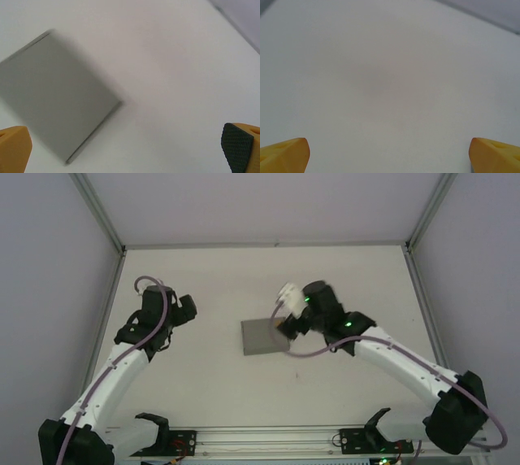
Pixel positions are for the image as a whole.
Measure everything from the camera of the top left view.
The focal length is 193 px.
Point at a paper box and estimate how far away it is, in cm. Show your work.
Pixel: (51, 94)
Edge pixels: (15, 52), (94, 132)
Size in pixels = √((94 - 15)² + (132 - 52)²) = 112 px
Actual size ≈ 16.3 cm
Depth = focal length × actual size / size in pixels = 193 × 16.3 / 112 = 28.1 cm
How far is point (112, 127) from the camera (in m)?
0.29
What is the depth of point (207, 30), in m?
0.44
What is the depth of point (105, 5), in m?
0.36
